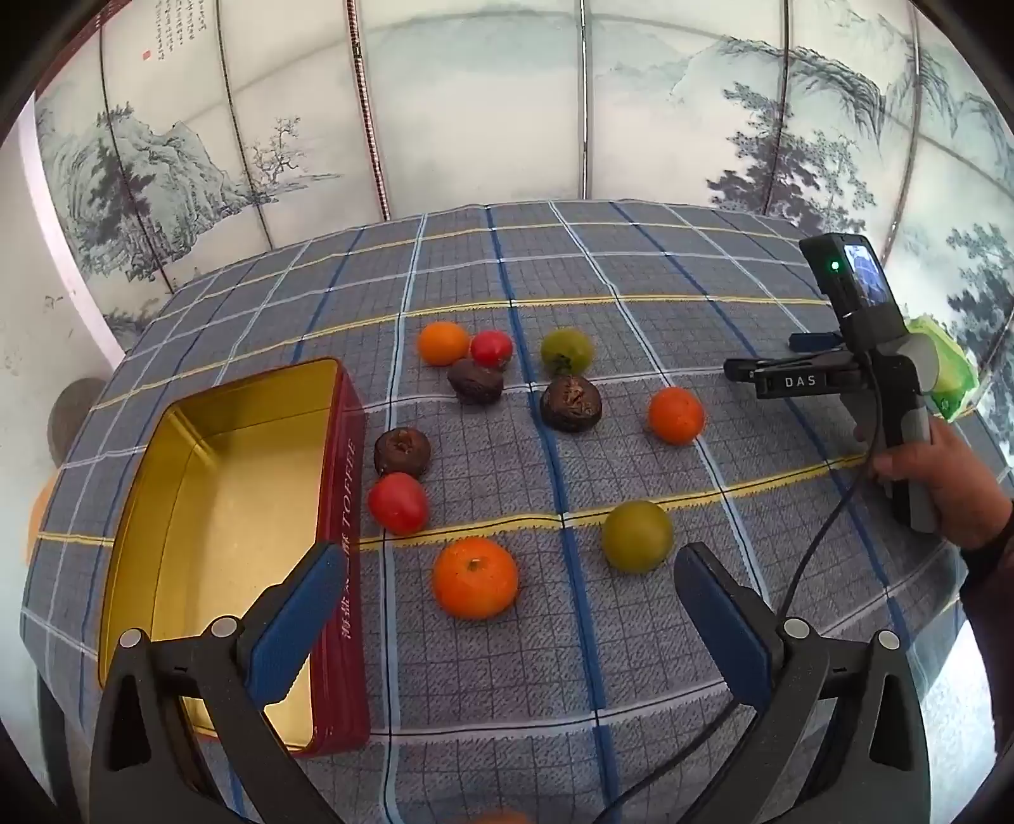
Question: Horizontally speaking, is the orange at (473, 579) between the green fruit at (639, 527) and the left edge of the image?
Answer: Yes.

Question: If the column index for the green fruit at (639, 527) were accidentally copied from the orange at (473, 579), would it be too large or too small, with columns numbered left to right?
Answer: Too small.

